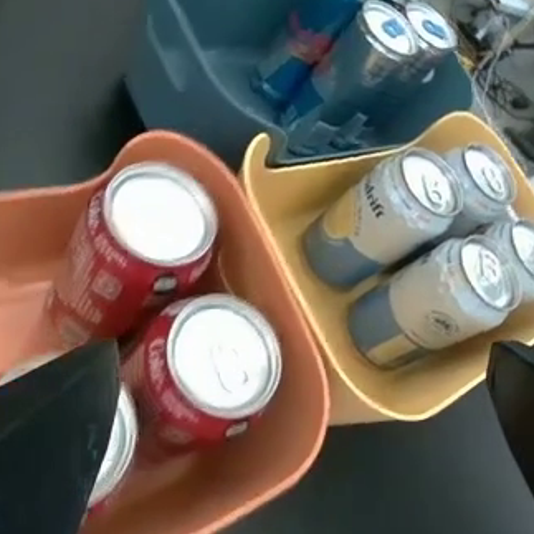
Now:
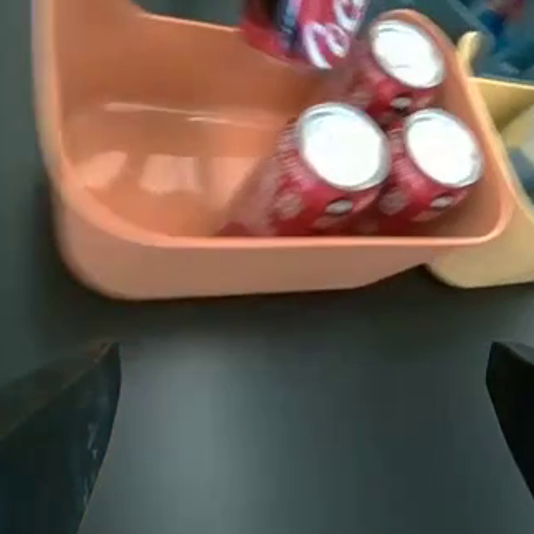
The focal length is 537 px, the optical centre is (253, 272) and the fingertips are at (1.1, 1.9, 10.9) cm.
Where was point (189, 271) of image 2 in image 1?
out of view
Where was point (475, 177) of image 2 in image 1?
[272, 387]
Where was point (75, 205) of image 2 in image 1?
out of view
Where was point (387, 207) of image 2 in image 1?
[173, 440]
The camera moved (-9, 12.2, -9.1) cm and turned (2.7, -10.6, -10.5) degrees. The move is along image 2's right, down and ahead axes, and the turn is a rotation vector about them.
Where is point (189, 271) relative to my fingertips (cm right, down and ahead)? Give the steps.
Same point in image 1: out of view, so can't triangulate
Depth ≈ 27.8 cm
Right of the camera = (x − centre x) × depth / focal length = (189 − 253) × 27.8 / 537 = -3.3 cm
Down from the camera = (y − centre y) × depth / focal length = (271 − 272) × 27.8 / 537 = -0.1 cm
From the fingertips = (right, down, depth) − fingertips = (-3.3, -0.1, 27.8) − (1.1, 1.9, 10.9) = (-4.4, -2.0, 16.9) cm
Would the fingertips close on that exact spot? no
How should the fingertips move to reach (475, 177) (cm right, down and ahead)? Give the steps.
Same point in image 1: (272, 387)
Lens distortion: small
Without the rotation = (272, 387) rotated by (-2.7, 10.6, 10.5) degrees = (349, 427)
Disparity in y = 427 − 177 = 250 px
Pixels from centre = 427 − 272 = 155 px
Depth = (focal length × move down − pixels from centre × move ahead) / disparity = (537 × 12.2 − 155 × (-9.1)) / 250 = (6551.4 − (-1410.5)) / 250 = 7961.9 / 250 = 31.8 cm
Right of the camera = (x − centre x) × depth / focal length = (475 − 253) × 31.8 / 537 = 13.1 cm
Down from the camera = (y − centre y) × depth / focal length = (177 − 272) × 31.8 / 537 = -5.6 cm
From the fingertips = (right, down, depth) − fingertips = (13.1, -5.6, 31.8) − (1.1, 1.9, 10.9) = (12.0, -7.5, 20.9) cm
Would the fingertips close on that exact spot? no
